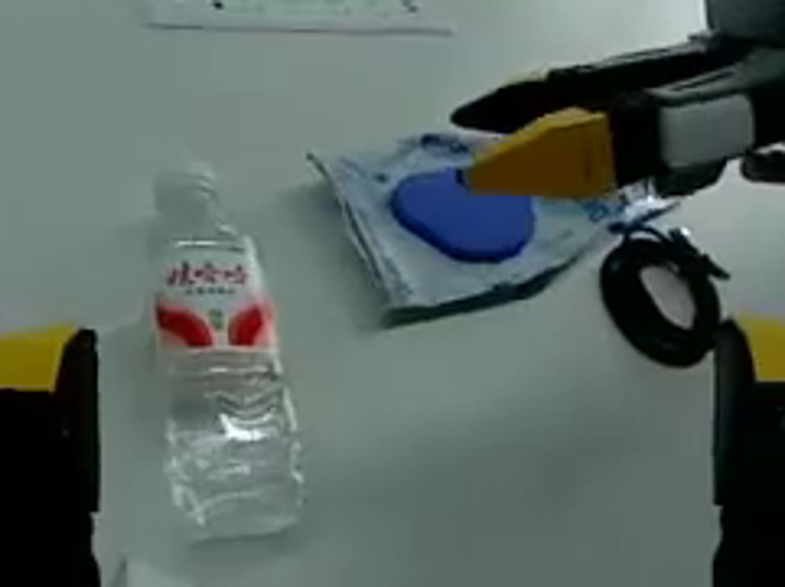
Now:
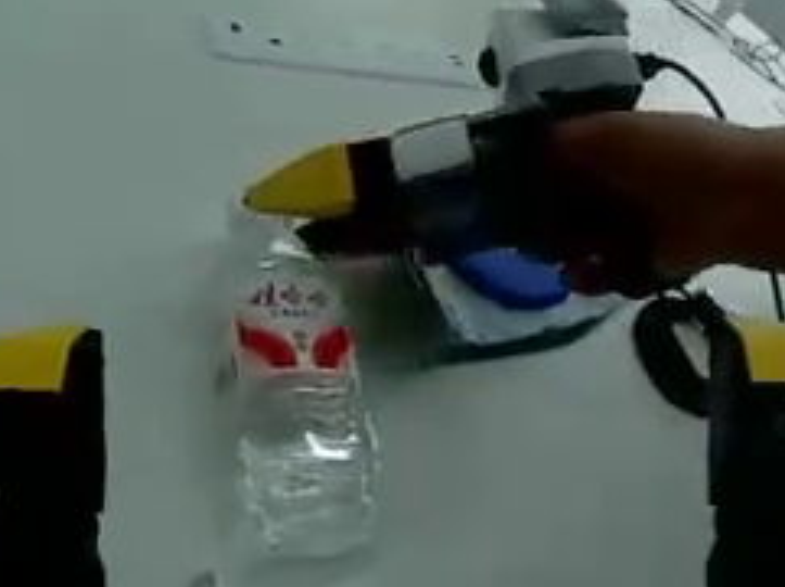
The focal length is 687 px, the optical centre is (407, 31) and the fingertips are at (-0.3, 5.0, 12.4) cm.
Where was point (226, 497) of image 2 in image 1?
[154, 478]
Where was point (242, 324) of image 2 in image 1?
[160, 305]
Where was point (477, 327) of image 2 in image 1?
[423, 288]
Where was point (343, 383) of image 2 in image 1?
[260, 361]
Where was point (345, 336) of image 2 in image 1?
[261, 312]
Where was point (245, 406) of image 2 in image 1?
[169, 386]
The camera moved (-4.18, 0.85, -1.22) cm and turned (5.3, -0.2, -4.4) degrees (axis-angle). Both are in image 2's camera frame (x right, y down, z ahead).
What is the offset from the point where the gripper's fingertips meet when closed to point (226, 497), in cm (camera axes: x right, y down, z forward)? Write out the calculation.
In image 1: (154, 478)
Lens distortion: too large to triangulate
Estimated depth ≈ 22.0 cm
Right of the camera ≈ -7.2 cm
Down from the camera ≈ 18.5 cm
From the fingertips = (right, down, depth) - fingertips = (-7.2, 18.5, 22.0) - (-0.3, 5.0, 12.4) = (-6.9, 13.5, 9.6) cm
Between the fingers? no
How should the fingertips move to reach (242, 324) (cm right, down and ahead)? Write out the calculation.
In image 1: (160, 305)
Lens distortion: too large to triangulate
Estimated depth ≈ 24.7 cm
Right of the camera ≈ -6.5 cm
Down from the camera ≈ 11.5 cm
From the fingertips = (right, down, depth) - fingertips = (-6.5, 11.5, 24.7) - (-0.3, 5.0, 12.4) = (-6.2, 6.5, 12.3) cm
Between the fingers? no
